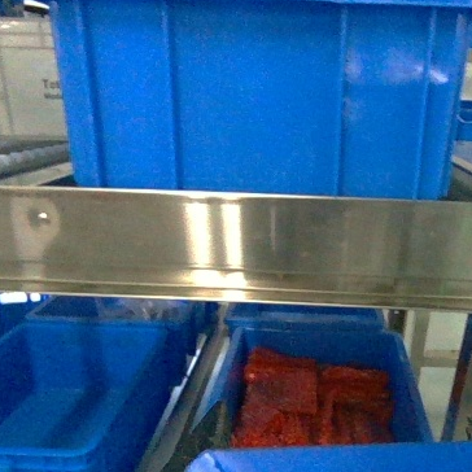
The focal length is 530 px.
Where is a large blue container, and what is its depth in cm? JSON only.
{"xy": [320, 90], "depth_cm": 40.8}
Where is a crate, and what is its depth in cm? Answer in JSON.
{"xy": [12, 49], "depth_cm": 99.8}
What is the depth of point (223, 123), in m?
0.423
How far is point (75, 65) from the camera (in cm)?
41.0
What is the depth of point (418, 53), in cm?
39.6
